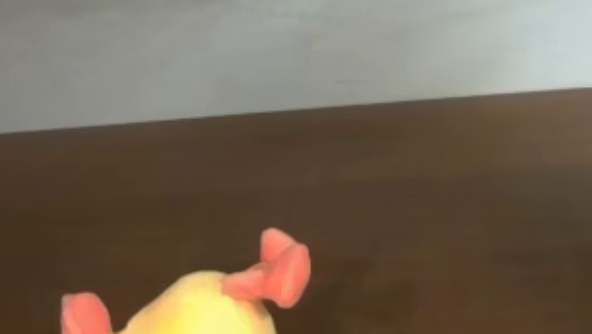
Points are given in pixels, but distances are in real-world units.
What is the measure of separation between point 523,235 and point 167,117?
0.387 m

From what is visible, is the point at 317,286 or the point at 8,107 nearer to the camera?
the point at 317,286

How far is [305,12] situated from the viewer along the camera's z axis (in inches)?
23.09

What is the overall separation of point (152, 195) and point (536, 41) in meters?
0.370

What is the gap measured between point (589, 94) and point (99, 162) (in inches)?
18.03

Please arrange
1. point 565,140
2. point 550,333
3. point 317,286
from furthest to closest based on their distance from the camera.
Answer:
point 565,140 > point 317,286 > point 550,333

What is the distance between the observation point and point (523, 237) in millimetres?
398

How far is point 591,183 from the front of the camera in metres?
0.441

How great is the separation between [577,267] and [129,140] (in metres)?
0.426

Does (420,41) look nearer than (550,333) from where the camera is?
No

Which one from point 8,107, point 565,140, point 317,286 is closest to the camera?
point 317,286

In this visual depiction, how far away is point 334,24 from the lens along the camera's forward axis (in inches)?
23.16

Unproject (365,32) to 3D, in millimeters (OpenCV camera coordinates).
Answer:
(66, -125, 588)

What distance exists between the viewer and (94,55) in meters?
0.629

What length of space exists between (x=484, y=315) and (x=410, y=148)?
0.695 feet

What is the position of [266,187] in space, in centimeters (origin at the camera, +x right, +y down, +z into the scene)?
(-2.2, 1.6, 50.6)

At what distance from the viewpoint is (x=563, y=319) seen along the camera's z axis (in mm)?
329

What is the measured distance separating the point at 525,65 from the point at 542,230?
23.5cm

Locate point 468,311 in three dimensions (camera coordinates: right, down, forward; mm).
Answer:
(97, 81, 345)

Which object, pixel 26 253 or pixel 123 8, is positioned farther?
pixel 123 8

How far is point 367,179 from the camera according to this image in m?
0.493

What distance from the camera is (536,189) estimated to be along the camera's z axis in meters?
0.446

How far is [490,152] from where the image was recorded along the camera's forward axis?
0.503 m
